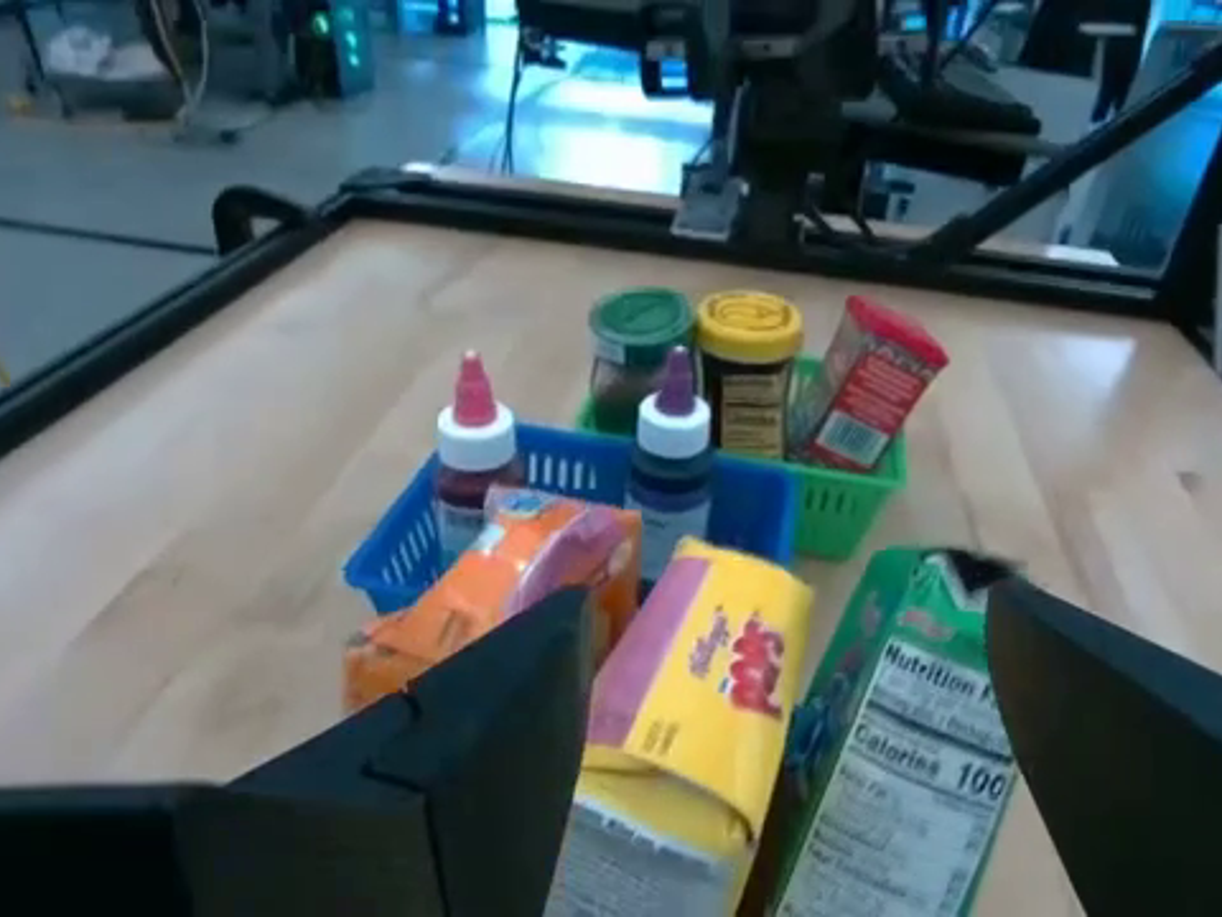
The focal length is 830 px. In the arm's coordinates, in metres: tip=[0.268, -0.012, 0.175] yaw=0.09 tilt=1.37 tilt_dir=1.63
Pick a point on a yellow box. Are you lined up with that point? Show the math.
Yellow box: pixel (703, 689)
Where the gripper would land if lowered straight down: below the picture
Error right in the picture: about -0.005 m
Error up in the picture: about 0.033 m
Picture right, in the arm's axes = (cos(yaw), sin(yaw)) = (cos(0.09), sin(0.09)) = (0.996, 0.090)
Picture up, in the arm's axes = (-sin(yaw), cos(yaw)) = (-0.090, 0.996)
Move = error right * picture right + error up * picture up = -0.005 * (0.996, 0.090) + 0.033 * (-0.090, 0.996) = (-0.008, 0.032) m
Goal = tip + move = (0.268, -0.012) + (-0.008, 0.032) = (0.260, 0.020) m
Distance to move = sqrt((-0.008)^2 + 0.032^2) = 0.033 m
Lined up (within 0.02 m)? 0.033 >= 0.02, so no
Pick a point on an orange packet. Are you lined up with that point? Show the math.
Orange packet: pixel (487, 599)
Where the gripper would land if lowered straight down: below the picture
Error right in the picture: about -0.050 m
Error up in the picture: about 0.044 m
Picture right, in the arm's axes = (cos(yaw), sin(yaw)) = (cos(0.09), sin(0.09)) = (0.996, 0.090)
Picture up, in the arm's axes = (-sin(yaw), cos(yaw)) = (-0.090, 0.996)
Move = error right * picture right + error up * picture up = -0.050 * (0.996, 0.090) + 0.044 * (-0.090, 0.996) = (-0.054, 0.039) m
Goal = tip + move = (0.268, -0.012) + (-0.054, 0.039) = (0.214, 0.027) m
Distance to move = sqrt((-0.054)^2 + 0.039^2) = 0.067 m
Lined up (within 0.02 m)? 0.067 >= 0.02, so no
